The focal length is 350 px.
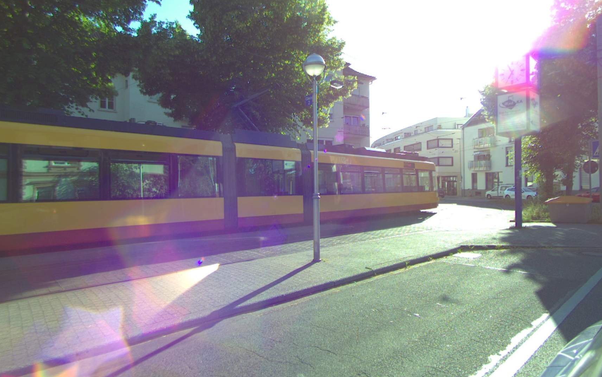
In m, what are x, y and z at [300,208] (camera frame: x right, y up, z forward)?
(-0.02, -0.71, 13.19)

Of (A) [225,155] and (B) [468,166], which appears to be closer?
(A) [225,155]

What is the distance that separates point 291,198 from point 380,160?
6270mm

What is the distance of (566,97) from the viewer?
1842 cm

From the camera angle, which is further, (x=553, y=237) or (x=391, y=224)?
(x=391, y=224)

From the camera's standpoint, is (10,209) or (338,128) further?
(338,128)

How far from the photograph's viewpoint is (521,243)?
859 cm

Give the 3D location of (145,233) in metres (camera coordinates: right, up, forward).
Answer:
(-4.20, -1.16, 9.31)

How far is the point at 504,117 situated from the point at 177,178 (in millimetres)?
10559

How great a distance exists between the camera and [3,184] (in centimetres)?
728

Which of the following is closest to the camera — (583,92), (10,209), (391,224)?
(10,209)

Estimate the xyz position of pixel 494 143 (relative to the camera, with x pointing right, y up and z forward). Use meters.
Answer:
(26.27, 5.87, 48.43)

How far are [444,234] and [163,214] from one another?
25.6 feet

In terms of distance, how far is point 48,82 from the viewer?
11.7m

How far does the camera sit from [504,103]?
1170 centimetres

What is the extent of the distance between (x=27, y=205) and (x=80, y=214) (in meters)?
1.05

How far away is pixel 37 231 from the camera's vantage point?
7.73 meters

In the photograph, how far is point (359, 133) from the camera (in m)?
36.9

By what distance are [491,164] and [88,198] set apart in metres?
51.9

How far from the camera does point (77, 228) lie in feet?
27.0

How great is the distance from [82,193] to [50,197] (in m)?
0.67

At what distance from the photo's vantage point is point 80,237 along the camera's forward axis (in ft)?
27.1

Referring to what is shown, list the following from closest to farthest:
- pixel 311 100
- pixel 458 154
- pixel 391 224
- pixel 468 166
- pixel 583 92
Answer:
pixel 311 100 → pixel 391 224 → pixel 583 92 → pixel 468 166 → pixel 458 154
